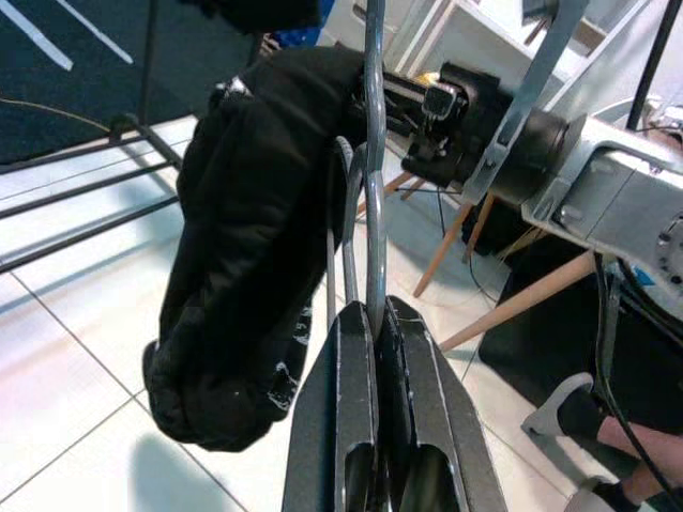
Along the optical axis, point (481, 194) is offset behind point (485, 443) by 15 cm.
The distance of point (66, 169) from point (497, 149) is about 112 cm.
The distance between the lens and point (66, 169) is 103 cm.
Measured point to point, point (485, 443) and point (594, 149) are 18 cm apart.
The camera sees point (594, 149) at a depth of 20 cm.
